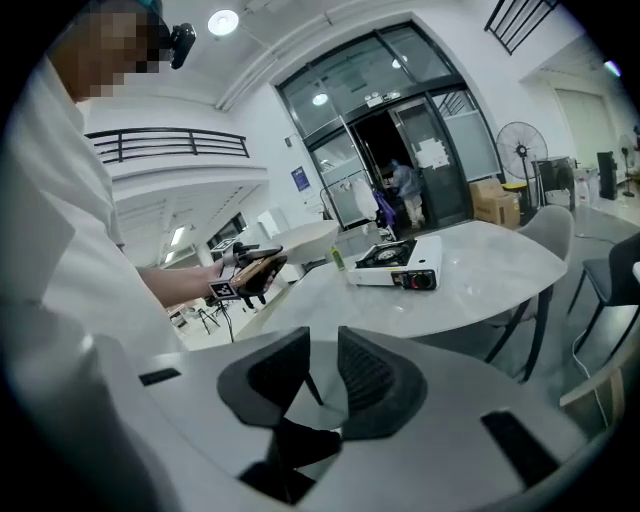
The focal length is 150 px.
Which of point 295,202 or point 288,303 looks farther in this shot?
point 295,202

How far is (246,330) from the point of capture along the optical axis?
237.5 centimetres

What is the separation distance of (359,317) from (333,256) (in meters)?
0.426

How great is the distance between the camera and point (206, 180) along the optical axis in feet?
6.272

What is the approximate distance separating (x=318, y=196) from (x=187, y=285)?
2.943m

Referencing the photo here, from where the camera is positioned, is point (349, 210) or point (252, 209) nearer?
point (349, 210)

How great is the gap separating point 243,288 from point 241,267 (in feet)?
0.171

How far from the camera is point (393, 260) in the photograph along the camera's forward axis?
1.687ft

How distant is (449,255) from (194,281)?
83.7 cm

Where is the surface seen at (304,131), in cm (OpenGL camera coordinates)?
(-41.8, 263.5, -274.0)

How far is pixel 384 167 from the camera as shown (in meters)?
2.537

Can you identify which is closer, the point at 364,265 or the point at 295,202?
the point at 364,265

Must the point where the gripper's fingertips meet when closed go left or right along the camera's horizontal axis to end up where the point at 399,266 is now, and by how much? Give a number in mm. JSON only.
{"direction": "right", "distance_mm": 252}

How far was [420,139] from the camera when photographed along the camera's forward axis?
2.057 m

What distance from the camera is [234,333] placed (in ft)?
8.295

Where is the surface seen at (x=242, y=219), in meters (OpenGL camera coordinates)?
(-2.445, 1.026, -4.184)

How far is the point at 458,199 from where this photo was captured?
2158 mm

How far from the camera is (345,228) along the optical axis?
10.332 feet

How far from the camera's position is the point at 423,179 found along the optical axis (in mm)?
2304

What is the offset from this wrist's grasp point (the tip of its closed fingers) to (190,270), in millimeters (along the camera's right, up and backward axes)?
(-322, 11, -196)

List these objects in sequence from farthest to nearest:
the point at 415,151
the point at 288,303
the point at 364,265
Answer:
the point at 415,151 → the point at 288,303 → the point at 364,265

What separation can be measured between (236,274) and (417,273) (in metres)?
0.474

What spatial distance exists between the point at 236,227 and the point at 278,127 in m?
3.110

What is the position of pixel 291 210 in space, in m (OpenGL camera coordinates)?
(-0.721, 0.961, -3.265)

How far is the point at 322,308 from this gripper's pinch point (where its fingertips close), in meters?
0.495

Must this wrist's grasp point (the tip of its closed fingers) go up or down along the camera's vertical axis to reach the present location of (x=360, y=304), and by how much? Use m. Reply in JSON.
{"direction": "down", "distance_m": 0.122}

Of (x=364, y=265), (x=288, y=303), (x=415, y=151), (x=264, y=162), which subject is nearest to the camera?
(x=364, y=265)
